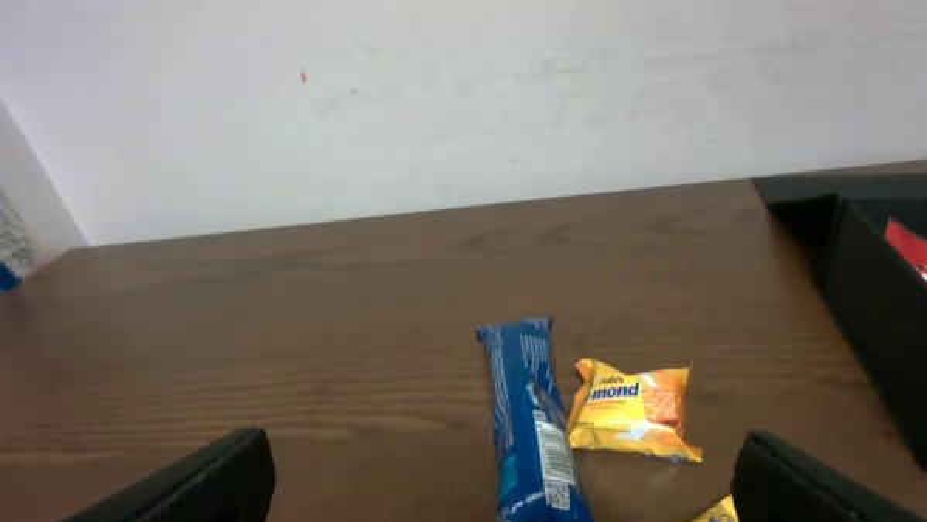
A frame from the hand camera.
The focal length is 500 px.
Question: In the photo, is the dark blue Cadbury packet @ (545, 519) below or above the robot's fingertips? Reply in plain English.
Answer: In the photo, the dark blue Cadbury packet @ (545, 519) is below the robot's fingertips.

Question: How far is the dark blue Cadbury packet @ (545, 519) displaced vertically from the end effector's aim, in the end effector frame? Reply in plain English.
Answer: 0.122m down.

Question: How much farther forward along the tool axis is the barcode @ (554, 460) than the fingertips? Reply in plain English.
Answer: 0.107m along the approach axis.

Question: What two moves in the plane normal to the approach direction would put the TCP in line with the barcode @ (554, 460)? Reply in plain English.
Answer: Adjust 0.027m to the right and 0.112m down.

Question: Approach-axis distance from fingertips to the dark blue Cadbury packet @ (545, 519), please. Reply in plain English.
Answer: Approximately 0.082m.

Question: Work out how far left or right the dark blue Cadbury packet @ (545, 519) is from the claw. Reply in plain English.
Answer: It comes to 0.021m to the right.

